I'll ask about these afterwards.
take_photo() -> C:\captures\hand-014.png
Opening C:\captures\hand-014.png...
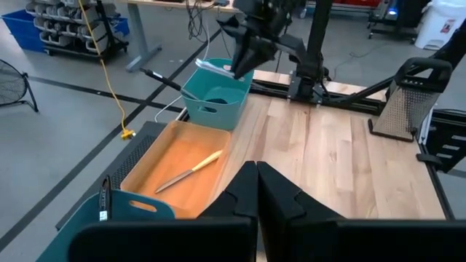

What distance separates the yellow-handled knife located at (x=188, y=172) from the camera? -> 62 cm
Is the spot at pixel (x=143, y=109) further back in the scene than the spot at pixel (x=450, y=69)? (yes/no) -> Yes
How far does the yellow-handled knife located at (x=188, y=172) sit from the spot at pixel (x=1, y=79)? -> 241 cm
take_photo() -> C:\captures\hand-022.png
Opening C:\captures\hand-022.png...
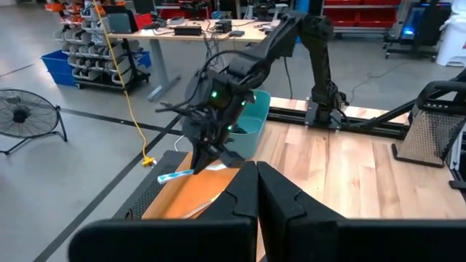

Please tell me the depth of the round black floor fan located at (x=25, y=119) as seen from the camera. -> 214 cm
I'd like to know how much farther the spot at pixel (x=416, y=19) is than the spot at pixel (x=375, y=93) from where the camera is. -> 68 cm
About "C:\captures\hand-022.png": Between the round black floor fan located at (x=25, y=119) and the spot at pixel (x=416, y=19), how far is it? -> 497 cm
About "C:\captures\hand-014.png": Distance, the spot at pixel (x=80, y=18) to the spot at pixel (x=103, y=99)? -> 100 cm
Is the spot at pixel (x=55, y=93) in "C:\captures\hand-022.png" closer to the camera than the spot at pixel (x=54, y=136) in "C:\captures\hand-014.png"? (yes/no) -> No
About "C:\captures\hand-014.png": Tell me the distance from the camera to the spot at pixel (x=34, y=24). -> 278 cm
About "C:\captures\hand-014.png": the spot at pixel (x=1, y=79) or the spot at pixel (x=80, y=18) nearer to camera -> The spot at pixel (x=1, y=79)
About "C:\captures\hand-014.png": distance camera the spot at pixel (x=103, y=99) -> 232 cm
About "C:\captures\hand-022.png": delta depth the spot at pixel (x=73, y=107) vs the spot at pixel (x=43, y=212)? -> 119 cm
